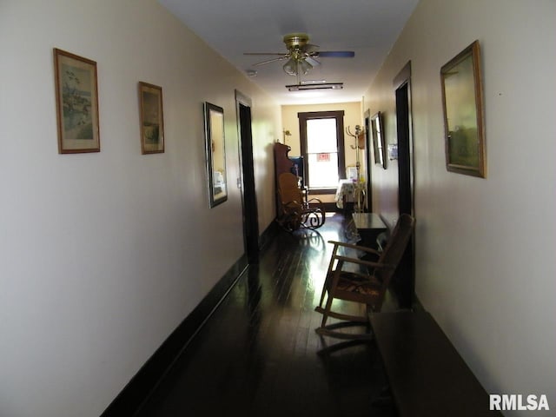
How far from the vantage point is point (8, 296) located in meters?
1.80

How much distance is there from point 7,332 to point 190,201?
2.35 metres

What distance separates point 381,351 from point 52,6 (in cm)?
225

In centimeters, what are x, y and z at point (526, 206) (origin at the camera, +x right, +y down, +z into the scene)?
(88, -1, 177)

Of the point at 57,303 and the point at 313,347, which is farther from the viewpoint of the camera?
the point at 313,347

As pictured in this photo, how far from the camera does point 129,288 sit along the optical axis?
2867mm

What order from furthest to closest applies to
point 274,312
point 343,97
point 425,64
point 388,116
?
point 343,97
point 388,116
point 274,312
point 425,64

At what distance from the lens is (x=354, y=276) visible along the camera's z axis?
4016mm

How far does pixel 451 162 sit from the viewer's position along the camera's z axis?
2.83 metres

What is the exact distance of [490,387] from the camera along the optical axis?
228cm

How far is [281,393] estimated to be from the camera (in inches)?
117

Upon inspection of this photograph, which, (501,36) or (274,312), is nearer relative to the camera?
(501,36)

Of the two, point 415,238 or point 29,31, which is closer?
point 29,31

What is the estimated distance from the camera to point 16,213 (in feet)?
6.10

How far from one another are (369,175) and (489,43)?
668cm

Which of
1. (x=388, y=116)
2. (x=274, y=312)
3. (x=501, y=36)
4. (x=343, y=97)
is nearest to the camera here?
(x=501, y=36)

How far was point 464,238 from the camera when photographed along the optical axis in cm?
265

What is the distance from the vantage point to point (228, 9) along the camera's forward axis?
11.9 ft

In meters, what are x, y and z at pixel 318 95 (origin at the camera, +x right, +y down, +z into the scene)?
(0.80, -2.24, 9.86)

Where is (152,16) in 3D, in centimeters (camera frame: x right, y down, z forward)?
(-85, -131, 337)

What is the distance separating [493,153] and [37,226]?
190 cm

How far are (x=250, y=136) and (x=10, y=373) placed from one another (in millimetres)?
5638

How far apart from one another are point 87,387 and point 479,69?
2310 millimetres
